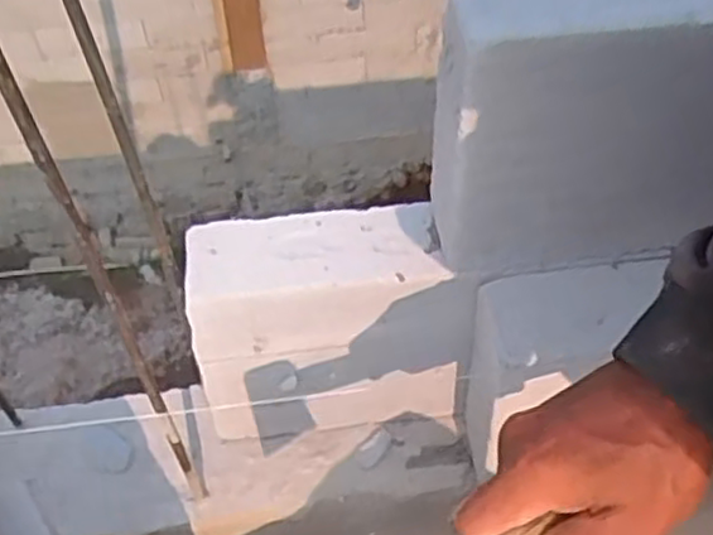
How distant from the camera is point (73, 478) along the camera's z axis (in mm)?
726

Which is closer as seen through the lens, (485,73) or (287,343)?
(485,73)

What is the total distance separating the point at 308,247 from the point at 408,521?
0.904ft

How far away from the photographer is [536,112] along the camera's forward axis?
482 millimetres

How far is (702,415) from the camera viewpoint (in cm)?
35.0

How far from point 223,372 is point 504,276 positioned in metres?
0.23

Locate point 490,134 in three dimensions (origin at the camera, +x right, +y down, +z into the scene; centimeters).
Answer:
(7.8, -7.7, 49.3)

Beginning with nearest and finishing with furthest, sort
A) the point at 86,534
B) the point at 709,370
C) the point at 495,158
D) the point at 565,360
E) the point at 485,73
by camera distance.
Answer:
the point at 709,370 → the point at 485,73 → the point at 495,158 → the point at 565,360 → the point at 86,534

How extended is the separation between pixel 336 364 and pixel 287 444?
0.11 metres

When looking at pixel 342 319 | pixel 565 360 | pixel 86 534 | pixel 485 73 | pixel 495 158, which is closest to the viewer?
pixel 485 73

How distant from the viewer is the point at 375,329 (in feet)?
2.11

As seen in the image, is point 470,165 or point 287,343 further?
point 287,343

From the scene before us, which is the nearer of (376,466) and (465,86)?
(465,86)

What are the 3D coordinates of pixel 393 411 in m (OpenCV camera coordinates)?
(0.032, 0.125, 0.735)

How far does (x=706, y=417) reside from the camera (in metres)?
0.35

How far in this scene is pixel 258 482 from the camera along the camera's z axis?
0.71 metres

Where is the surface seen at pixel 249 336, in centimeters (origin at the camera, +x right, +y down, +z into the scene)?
(-7.8, 5.0, 62.7)

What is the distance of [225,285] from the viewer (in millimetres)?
597

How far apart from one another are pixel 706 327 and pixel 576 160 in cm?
18.8

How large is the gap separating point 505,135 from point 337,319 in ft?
0.67

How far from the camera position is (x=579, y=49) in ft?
1.49

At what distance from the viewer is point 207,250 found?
0.62m

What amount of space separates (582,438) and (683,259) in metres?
0.09
